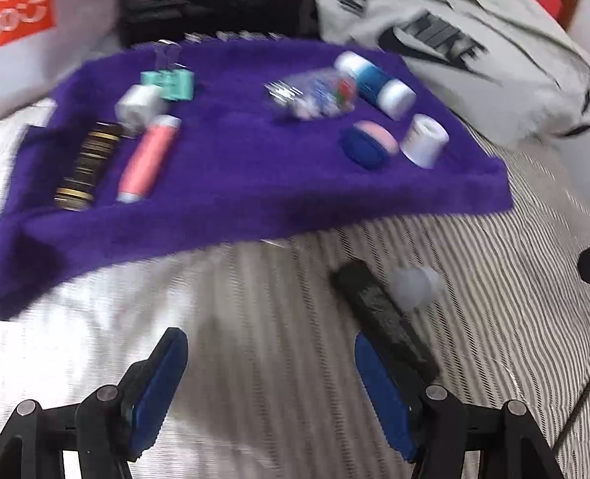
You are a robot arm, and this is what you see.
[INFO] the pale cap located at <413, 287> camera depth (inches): 5.8
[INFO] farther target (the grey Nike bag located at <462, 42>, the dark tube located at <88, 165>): grey Nike bag
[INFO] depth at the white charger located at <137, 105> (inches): 6.9
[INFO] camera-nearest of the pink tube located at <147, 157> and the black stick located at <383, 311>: black stick
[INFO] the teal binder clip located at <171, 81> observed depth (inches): 8.4
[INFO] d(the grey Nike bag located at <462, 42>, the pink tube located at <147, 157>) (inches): 12.8
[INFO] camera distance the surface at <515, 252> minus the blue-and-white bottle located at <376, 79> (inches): -1.5
